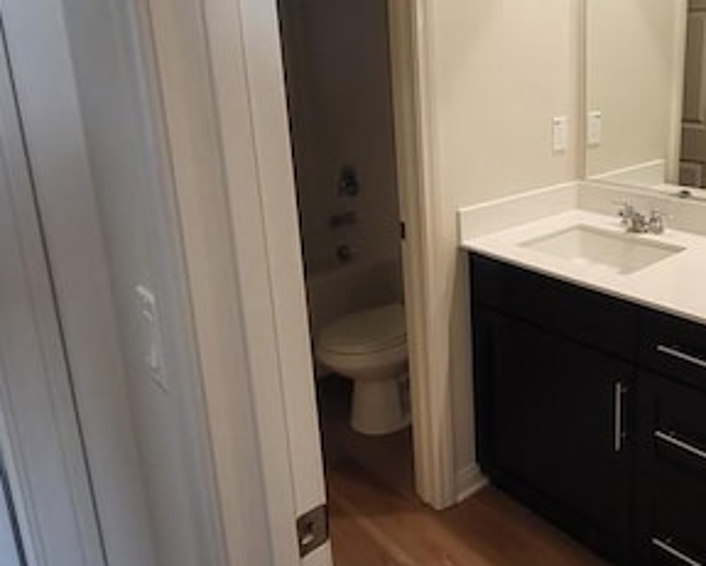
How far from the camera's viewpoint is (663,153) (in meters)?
1.96

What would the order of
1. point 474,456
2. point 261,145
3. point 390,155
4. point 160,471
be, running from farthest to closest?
1. point 390,155
2. point 474,456
3. point 160,471
4. point 261,145

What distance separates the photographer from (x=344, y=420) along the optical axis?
2.91 meters

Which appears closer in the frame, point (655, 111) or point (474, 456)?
point (655, 111)

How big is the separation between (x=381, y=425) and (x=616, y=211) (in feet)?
4.17

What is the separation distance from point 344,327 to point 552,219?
3.38ft

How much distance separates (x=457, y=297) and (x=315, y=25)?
1.92m

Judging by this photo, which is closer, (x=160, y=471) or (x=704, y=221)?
(x=160, y=471)

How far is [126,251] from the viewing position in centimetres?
86

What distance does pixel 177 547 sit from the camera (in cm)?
97

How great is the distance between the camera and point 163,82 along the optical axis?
2.07ft

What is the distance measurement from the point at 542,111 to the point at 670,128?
418 millimetres

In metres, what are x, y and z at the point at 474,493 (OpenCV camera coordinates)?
(0.43, 0.69, 2.30)

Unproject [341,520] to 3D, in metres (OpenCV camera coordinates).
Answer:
(0.00, 0.73, 2.29)

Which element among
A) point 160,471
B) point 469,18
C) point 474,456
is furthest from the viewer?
point 474,456

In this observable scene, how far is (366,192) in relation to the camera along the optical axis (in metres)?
3.42

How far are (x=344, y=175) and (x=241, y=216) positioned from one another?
9.46 feet

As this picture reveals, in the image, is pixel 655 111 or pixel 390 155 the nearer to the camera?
pixel 655 111

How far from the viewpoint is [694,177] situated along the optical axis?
188 cm

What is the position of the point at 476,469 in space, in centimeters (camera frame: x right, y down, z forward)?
(44, 62, 232)

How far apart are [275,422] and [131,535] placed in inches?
15.7

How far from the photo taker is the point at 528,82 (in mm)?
1972

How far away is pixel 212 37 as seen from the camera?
2.05ft
